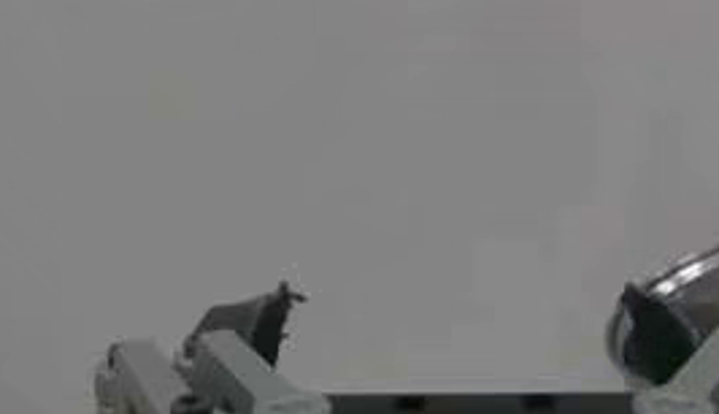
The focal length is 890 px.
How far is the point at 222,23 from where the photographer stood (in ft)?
2.184

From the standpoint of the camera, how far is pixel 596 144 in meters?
0.699

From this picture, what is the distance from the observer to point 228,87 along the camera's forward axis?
2.213ft

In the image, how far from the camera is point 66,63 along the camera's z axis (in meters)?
0.663

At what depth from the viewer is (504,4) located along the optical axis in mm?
676

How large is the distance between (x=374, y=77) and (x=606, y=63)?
0.185 meters

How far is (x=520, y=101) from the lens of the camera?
0.690 m

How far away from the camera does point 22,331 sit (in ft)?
2.286

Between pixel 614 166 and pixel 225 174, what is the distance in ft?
1.005

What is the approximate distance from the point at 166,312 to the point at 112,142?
0.446ft

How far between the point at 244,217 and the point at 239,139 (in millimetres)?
60

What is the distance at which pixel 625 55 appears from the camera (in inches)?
27.09

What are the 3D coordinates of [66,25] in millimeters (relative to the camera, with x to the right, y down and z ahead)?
(-216, -135, 658)

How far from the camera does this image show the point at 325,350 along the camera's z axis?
0.716 metres

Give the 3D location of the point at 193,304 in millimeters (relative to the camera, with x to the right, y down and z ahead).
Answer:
(-126, 72, 702)

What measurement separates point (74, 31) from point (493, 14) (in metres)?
0.316

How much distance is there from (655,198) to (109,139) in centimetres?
42.9

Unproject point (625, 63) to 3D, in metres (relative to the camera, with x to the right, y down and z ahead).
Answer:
(0.212, -0.114, 0.689)
